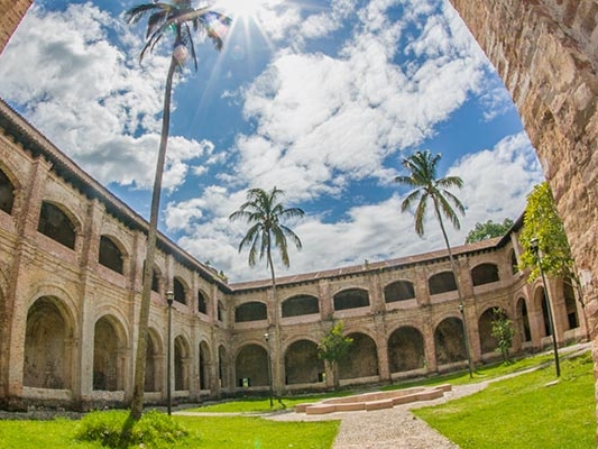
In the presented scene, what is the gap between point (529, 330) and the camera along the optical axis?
30.1 meters

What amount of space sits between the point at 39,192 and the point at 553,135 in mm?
15610

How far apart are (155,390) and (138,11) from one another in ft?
54.6

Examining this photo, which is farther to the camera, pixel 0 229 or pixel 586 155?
pixel 0 229

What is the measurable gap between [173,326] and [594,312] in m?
23.8

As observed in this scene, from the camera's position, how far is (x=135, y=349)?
20348 millimetres

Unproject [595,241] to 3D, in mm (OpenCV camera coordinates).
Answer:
(1704, 101, 3012)

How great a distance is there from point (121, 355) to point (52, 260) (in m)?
6.20

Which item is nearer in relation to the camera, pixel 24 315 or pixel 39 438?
pixel 39 438

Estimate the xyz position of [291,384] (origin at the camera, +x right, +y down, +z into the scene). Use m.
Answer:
(-0.64, 11.49, 35.17)

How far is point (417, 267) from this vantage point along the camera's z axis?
3306cm

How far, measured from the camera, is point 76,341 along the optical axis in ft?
55.2

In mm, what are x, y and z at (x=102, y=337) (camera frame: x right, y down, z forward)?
(-9198, 5280, 22053)

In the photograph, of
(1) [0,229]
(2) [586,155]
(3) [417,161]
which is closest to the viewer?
(2) [586,155]

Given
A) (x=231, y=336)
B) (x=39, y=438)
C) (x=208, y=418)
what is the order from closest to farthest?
(x=39, y=438)
(x=208, y=418)
(x=231, y=336)

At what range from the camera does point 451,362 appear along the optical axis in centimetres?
3373

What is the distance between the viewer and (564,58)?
2.95m

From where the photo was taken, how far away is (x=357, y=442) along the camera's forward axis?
9.76 metres

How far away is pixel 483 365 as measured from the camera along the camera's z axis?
98.5 feet

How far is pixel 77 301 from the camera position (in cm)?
1717

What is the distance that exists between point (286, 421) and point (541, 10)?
1404 centimetres

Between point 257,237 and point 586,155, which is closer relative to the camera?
point 586,155

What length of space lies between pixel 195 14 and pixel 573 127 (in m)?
14.3
